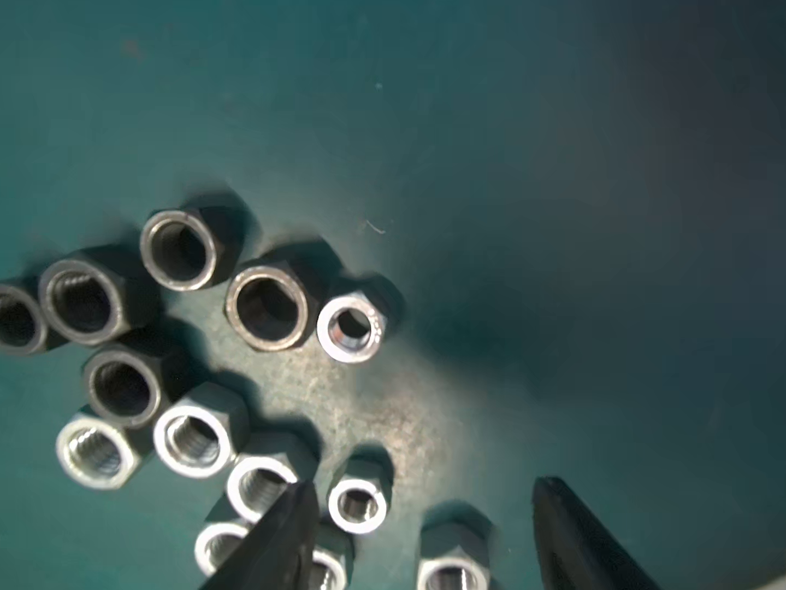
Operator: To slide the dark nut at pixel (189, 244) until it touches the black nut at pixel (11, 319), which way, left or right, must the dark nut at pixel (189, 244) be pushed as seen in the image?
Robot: Left.
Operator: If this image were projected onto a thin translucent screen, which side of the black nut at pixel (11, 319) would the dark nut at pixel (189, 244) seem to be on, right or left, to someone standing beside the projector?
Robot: Right.
